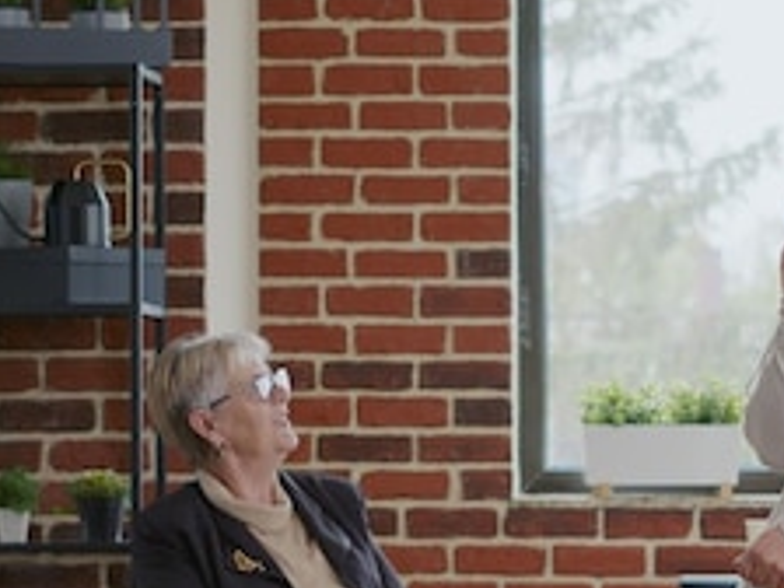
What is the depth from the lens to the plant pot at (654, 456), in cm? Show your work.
Opposite edges: (582, 456), (745, 454)
Physical size parallel to the image plane: about 32.1 cm
Apparent size = sqrt((745 - 582)^2 + (456 - 454)^2) = 163 px
Focal length: about 3120 px
Depth = focal length * physical size / apparent size = 3120 * 32.1 / 163 = 614.4 cm
